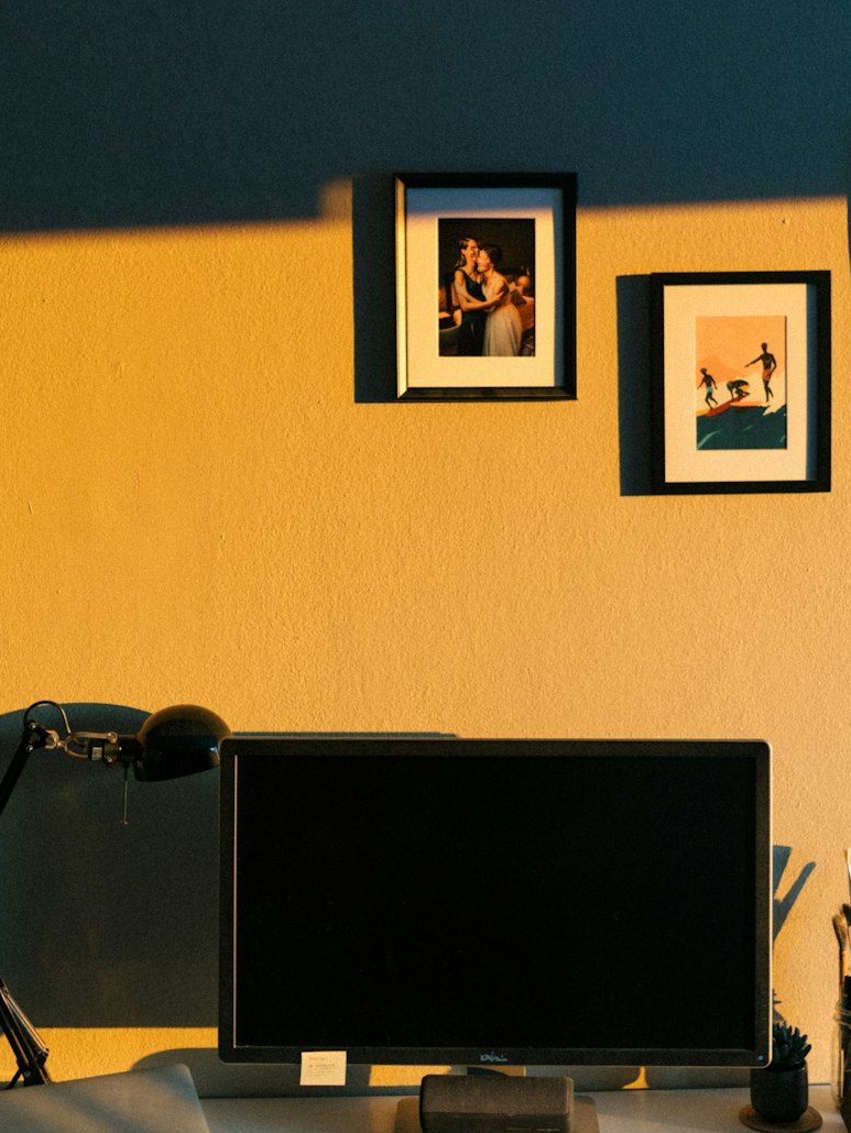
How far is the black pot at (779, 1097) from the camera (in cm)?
170.1
